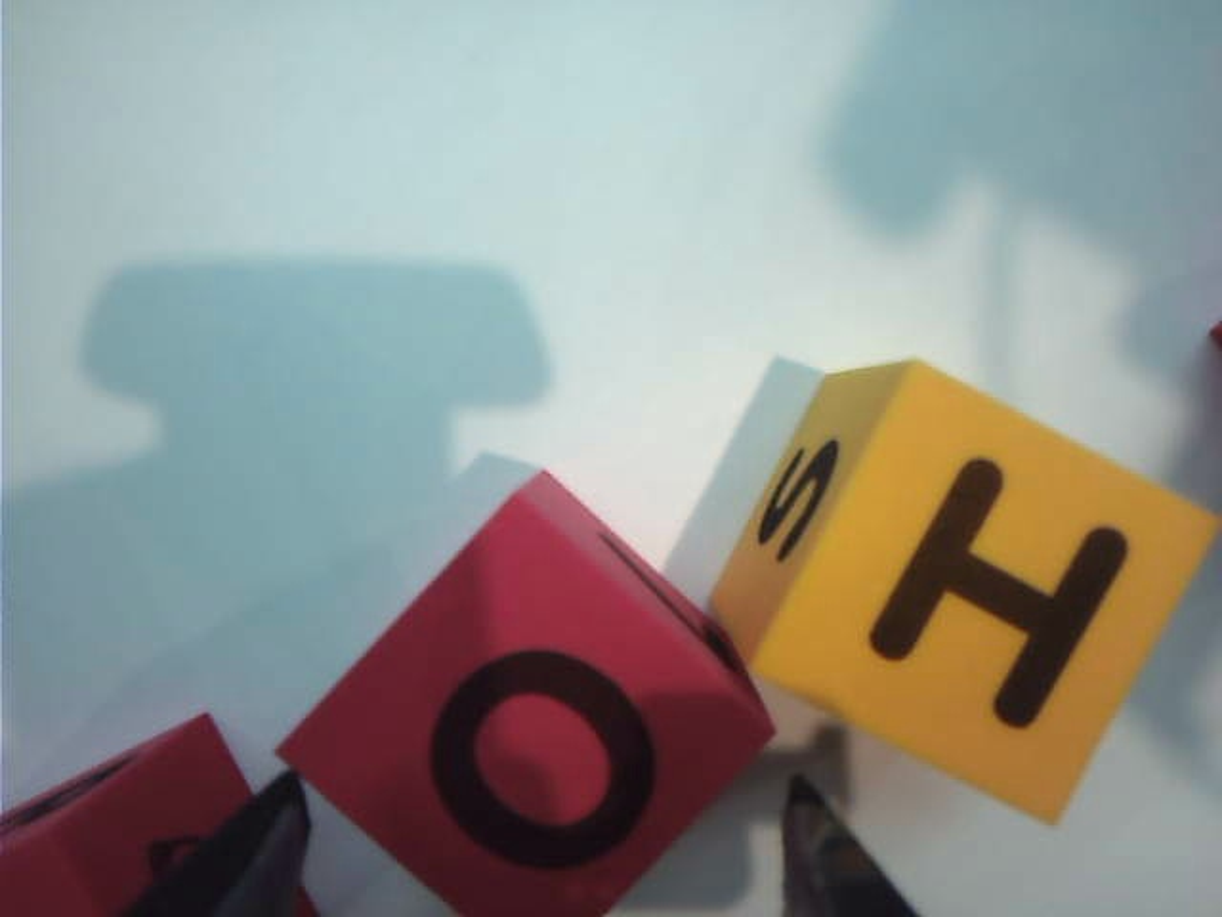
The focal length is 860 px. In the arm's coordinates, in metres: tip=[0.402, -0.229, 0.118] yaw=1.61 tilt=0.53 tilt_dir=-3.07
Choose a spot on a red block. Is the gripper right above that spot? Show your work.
Red block: at (83, 849)
Spot straight below the gripper: (565, 731)
Gap right in the picture ≈ -0.072 m
Gap up in the picture ≈ -0.021 m
Picture right, in the arm's axes = (cos(yaw), sin(yaw)) = (cos(1.61), sin(1.61)) = (-0.039, 0.999)
Picture up, in the arm's axes = (-sin(yaw), cos(yaw)) = (-0.999, -0.039)
Move = gap right × picture right + gap up × picture up = -0.072 × (-0.039, 0.999) + (-0.021) × (-0.999, -0.039) = (0.024, -0.071) m
Goal = tip + move = (0.402, -0.229) + (0.024, -0.071) = (0.426, -0.300) m
Length of the move = √(0.024² + (-0.071)²) = 0.075 m
Lined up (within 0.02 m)? 0.075 ≥ 0.02, so no
